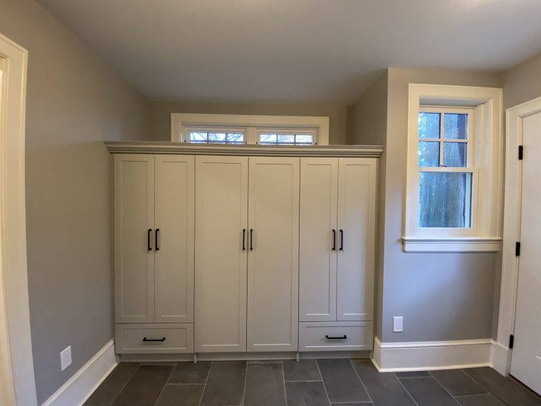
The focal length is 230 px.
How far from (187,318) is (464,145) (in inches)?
111

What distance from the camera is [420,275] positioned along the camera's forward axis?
191 centimetres

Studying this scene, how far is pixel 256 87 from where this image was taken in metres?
2.16

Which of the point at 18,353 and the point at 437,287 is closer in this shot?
the point at 18,353

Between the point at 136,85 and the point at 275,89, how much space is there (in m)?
1.32

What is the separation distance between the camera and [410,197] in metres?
1.88

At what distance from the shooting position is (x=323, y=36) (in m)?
1.49

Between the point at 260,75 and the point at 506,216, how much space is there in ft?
7.60

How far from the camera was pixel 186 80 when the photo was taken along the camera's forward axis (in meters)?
2.05

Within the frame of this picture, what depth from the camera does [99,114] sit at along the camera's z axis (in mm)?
1765

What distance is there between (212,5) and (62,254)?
1.71 meters

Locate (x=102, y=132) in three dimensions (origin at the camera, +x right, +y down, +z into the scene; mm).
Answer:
(-1312, -552, 1803)

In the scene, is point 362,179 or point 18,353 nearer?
point 18,353

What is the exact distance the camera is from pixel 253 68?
1.85 metres

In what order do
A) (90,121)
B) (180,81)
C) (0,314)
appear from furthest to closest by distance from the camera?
(180,81) > (90,121) > (0,314)

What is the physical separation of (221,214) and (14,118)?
1283 millimetres

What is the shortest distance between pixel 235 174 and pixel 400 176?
1.36 meters

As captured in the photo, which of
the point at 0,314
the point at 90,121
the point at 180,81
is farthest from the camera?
the point at 180,81

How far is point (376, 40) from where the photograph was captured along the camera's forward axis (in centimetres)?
154

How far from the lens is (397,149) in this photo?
1.88 m

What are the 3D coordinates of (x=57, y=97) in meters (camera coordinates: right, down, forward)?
(-1.28, -0.63, 1.39)

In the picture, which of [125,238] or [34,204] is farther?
[125,238]

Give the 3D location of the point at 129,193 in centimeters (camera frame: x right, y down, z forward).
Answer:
(-117, -8, 191)
